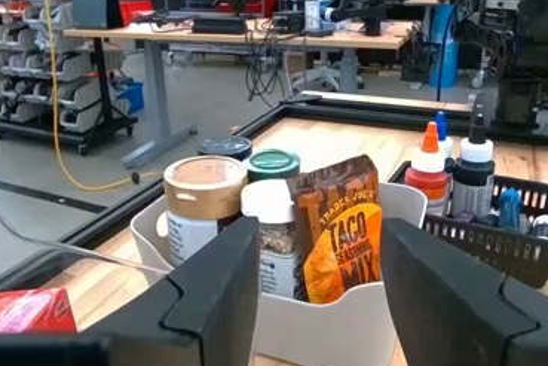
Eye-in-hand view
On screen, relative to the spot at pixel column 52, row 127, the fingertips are lower.
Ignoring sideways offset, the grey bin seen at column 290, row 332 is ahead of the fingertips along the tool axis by 0.152 metres.
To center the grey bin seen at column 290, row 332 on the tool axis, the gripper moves 0.003 metres left and 0.151 metres down.
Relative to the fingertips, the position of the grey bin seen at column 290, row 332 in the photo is lower.
